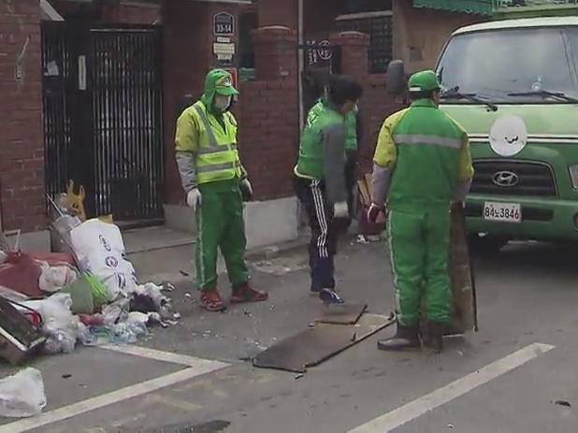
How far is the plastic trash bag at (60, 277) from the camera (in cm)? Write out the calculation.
Edges: (38, 277), (76, 277)
Actual size ≈ 27.3 cm
Size in the image = 76 - 38 = 38 px
Focal length ≈ 960 px
Depth = focal length * actual size / size in the image = 960 * 27.3 / 38 = 689.7 cm
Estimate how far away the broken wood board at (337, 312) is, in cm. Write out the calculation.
Edges: (318, 312), (364, 314)
Actual size ≈ 33.7 cm
Size in the image = sqrt((364 - 318)^2 + (314 - 312)^2) = 46 px
Depth = focal length * actual size / size in the image = 960 * 33.7 / 46 = 703.3 cm
